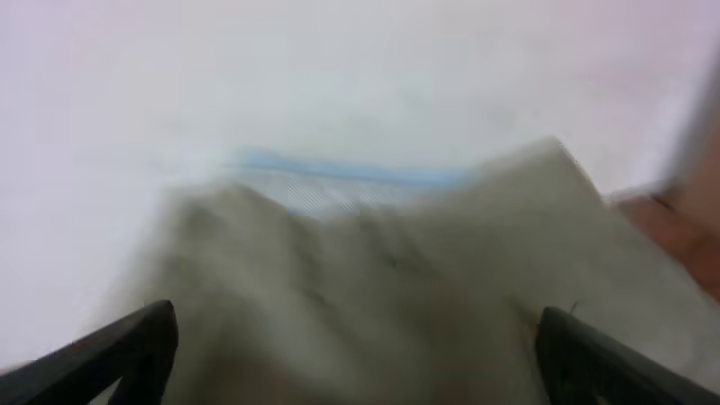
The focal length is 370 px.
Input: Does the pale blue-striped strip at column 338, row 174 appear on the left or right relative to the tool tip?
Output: left
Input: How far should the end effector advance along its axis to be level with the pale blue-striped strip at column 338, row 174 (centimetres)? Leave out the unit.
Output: 17
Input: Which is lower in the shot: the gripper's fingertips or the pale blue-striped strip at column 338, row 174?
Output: the gripper's fingertips
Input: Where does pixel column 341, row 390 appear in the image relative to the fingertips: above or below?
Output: below
